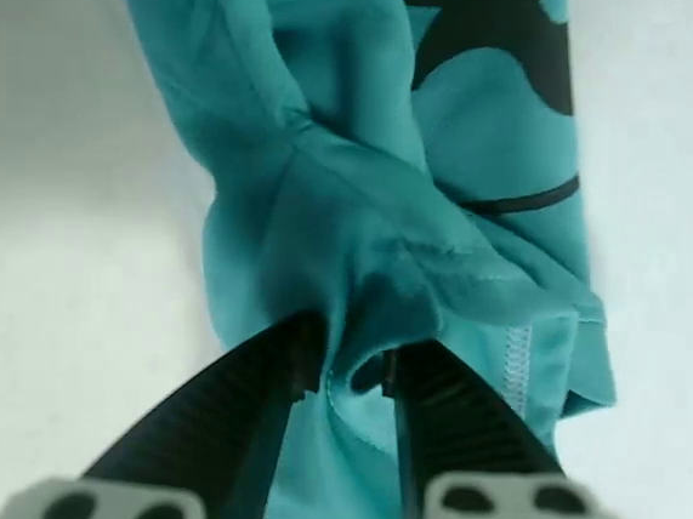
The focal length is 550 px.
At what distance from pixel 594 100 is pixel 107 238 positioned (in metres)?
0.130

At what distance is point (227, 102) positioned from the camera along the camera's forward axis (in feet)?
0.410

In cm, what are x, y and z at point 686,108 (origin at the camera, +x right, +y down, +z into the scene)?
(8.8, -3.9, 14.1)

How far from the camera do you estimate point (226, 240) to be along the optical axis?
13.5cm

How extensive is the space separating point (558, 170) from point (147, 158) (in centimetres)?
10.0

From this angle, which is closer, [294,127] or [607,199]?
[294,127]

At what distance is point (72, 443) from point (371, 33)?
146 millimetres

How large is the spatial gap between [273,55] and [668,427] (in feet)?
0.559

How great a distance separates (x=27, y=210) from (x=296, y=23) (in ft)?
0.270

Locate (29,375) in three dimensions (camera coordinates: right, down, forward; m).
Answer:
(-0.091, 0.033, 0.158)

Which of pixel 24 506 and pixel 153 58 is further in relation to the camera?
pixel 153 58

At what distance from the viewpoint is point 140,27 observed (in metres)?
0.119

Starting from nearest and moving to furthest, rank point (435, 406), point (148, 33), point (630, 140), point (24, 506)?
point (24, 506)
point (435, 406)
point (148, 33)
point (630, 140)

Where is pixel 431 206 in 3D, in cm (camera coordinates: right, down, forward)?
(1.9, -1.2, 12.2)

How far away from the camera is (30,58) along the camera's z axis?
125 millimetres

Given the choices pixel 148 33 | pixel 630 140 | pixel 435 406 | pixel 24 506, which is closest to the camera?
pixel 24 506

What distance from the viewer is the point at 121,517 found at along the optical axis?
2.77 inches

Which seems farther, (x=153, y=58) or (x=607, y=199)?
(x=607, y=199)

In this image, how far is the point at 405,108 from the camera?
4.88 inches

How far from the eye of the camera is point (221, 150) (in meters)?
0.130

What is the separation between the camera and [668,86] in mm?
138

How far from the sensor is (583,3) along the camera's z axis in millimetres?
129

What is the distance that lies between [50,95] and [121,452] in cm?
8.8
